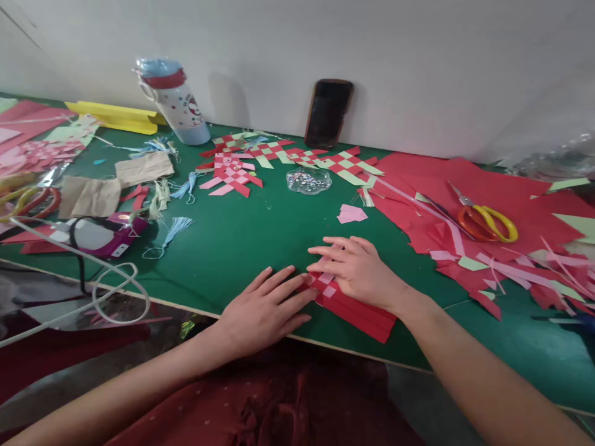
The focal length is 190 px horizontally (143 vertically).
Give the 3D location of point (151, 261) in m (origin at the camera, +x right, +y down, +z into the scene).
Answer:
(-0.250, 0.087, 0.321)

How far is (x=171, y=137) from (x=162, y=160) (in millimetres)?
126

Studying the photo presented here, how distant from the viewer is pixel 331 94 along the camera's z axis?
400 millimetres

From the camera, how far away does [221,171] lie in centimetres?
43.7

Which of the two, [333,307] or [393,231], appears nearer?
[333,307]

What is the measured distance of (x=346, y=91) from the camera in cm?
39.4

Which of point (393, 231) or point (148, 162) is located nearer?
point (393, 231)

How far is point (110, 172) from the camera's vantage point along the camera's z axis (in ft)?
1.40

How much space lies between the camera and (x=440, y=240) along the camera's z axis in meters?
0.37

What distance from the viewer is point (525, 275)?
1.146 ft

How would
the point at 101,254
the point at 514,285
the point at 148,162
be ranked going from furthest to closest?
the point at 148,162 → the point at 514,285 → the point at 101,254

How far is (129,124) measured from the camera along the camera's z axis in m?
0.49

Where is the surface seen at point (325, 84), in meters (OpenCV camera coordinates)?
(0.056, -0.364, 0.385)

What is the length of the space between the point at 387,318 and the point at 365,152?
1.527ft

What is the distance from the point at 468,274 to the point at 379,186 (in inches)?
10.33

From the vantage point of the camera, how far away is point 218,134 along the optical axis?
1.721 ft

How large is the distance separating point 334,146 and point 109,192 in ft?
1.73

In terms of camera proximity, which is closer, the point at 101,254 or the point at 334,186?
the point at 101,254

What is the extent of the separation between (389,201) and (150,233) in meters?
0.48

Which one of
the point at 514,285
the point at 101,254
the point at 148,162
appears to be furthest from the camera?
the point at 148,162

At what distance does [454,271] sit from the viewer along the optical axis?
339 millimetres

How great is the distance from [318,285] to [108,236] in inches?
14.19

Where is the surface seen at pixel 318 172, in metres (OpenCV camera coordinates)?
(0.047, -0.155, 0.451)
